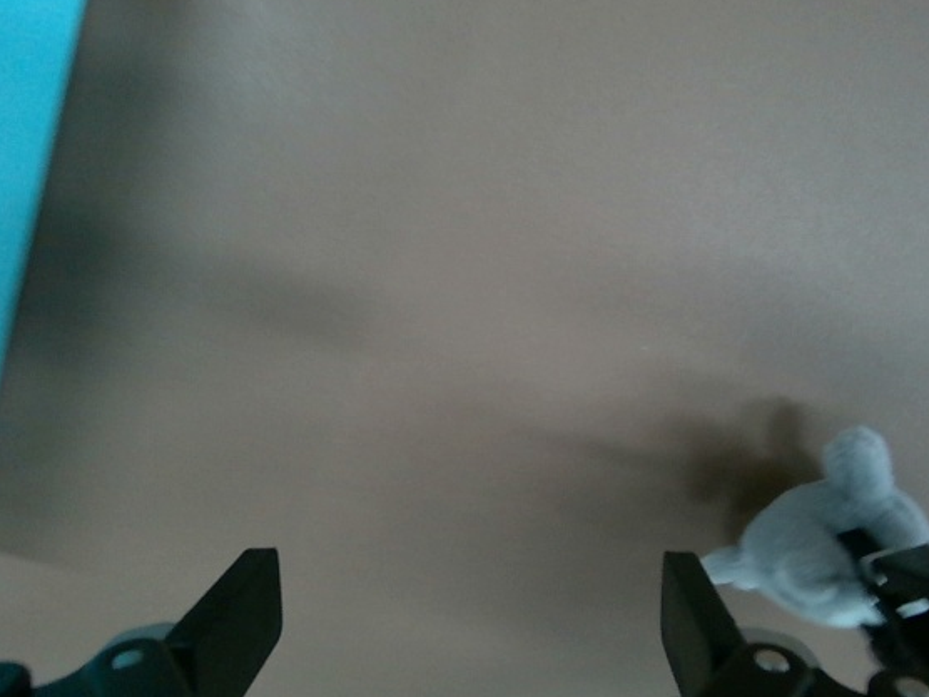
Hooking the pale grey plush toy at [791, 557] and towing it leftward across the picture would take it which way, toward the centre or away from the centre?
Toward the centre.
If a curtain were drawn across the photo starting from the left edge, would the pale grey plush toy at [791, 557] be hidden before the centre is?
No.
